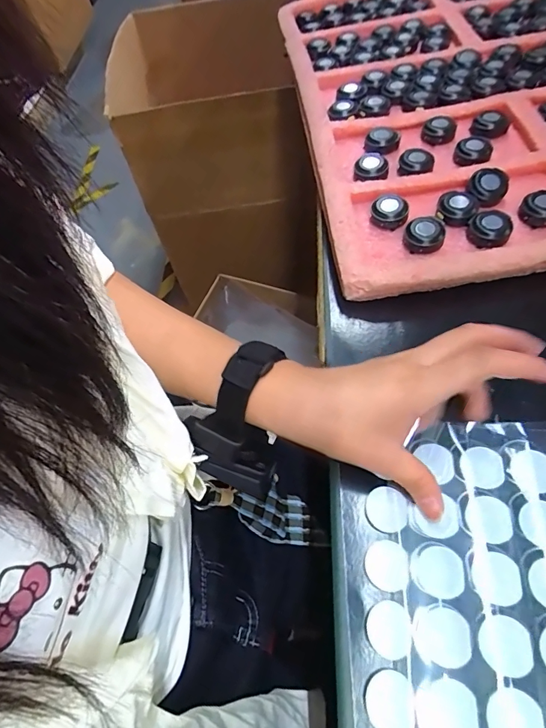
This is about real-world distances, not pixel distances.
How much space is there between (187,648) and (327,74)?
0.539m

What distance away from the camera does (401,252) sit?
0.321 meters

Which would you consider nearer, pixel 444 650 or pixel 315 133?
pixel 444 650

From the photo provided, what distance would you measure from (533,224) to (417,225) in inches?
3.30

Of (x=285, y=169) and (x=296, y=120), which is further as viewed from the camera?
(x=285, y=169)

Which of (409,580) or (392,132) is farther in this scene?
(392,132)

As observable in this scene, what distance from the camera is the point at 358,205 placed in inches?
13.76

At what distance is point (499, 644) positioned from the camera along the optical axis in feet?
0.666

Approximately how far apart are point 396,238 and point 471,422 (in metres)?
0.154

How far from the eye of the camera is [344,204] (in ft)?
1.118

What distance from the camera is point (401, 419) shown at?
0.214 m

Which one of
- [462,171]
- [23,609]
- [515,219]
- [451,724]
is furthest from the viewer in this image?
[462,171]

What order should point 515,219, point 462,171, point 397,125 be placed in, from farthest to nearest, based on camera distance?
point 397,125
point 462,171
point 515,219

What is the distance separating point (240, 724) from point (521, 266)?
358mm

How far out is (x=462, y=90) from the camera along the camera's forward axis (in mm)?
399

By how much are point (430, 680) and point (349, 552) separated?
65 mm

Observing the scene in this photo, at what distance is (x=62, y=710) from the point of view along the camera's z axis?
138mm

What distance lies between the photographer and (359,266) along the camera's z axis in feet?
0.993

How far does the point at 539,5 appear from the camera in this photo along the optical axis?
447mm

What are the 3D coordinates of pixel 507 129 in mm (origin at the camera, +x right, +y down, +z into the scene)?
(205, -205, 368)

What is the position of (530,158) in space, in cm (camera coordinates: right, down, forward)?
(20.9, -16.7, 34.2)

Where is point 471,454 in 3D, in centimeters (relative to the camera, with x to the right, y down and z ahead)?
(11.8, 5.4, 24.9)
